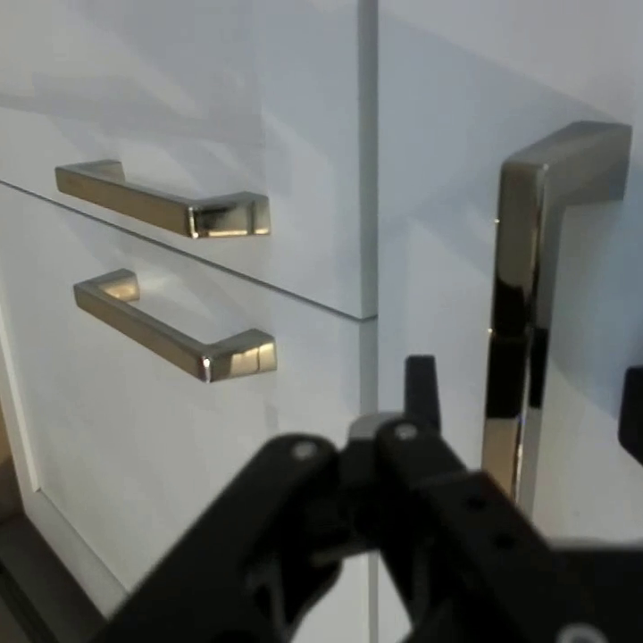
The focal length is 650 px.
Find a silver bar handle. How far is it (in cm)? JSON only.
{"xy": [565, 172], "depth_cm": 13.9}
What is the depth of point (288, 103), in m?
0.23
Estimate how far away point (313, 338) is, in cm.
25.5
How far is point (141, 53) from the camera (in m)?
0.30
